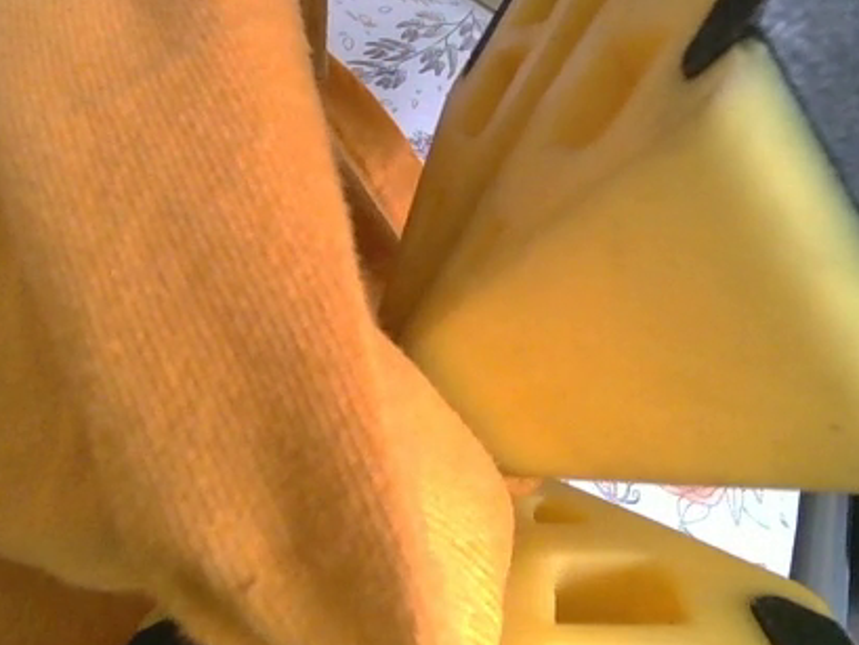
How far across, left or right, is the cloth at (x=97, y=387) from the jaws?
Left by 0.022 meters.
